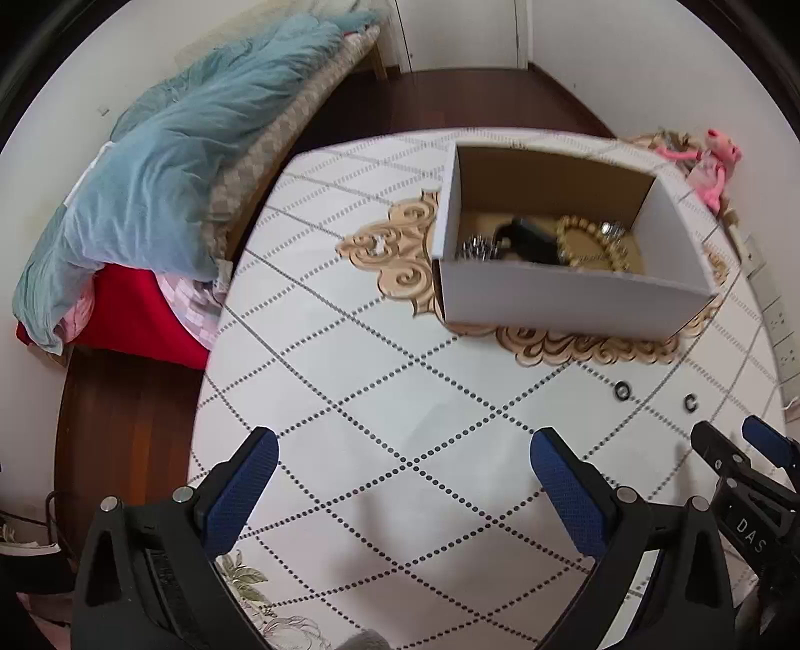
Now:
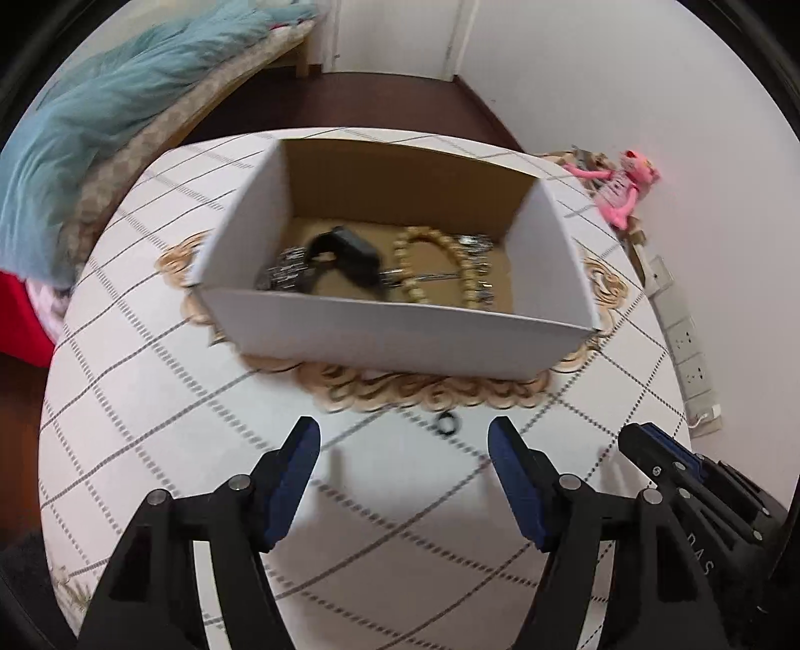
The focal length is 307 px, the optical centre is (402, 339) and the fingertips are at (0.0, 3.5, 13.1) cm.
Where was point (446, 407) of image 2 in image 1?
[611, 361]
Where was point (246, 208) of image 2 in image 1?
[451, 202]
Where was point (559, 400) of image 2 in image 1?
[686, 359]
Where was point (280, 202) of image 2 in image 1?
[458, 198]
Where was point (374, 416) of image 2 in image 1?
[562, 368]
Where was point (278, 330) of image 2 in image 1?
[495, 299]
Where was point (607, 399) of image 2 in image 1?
[720, 361]
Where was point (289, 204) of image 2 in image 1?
[460, 201]
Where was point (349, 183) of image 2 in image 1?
[516, 181]
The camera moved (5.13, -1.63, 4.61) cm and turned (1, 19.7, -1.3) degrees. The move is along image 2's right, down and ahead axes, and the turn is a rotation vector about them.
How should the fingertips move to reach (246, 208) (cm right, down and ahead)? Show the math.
Same point in image 1: (451, 202)
Lens distortion: too large to triangulate
Estimated depth ≈ 13.3 cm
Right of the camera ≈ -8.0 cm
Down from the camera ≈ -6.8 cm
Offset = (right, down, depth) − fingertips = (-8.0, -6.8, 13.3) − (0.0, 3.5, 13.1) = (-8.0, -10.3, 0.2) cm
If I closed now, would that point be between the fingertips? no
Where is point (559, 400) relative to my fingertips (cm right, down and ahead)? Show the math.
Same point in image 1: (686, 359)
Lens distortion: large, but it has little effect on this depth
Without the rotation = (686, 359) rotated by (-1, -19.7, 1.3) degrees = (533, 364)
Disparity in y = 364 − 400 = -36 px
Pixels from centre = 364 − 339 = 25 px
Depth = (focal length × move down − pixels from centre × move ahead) / disparity = (307 × (-1.63) − 25 × 4.61) / (-36) = (-500.41 − 115.25) / (-36) = -615.66 / (-36) = 17.1 cm
Right of the camera ≈ 9.8 cm
Down from the camera ≈ 3.8 cm
Offset = (right, down, depth) − fingertips = (9.8, 3.8, 17.1) − (0.0, 3.5, 13.1) = (9.8, 0.3, 4.0) cm
If I closed now, would that point be between the fingertips? no
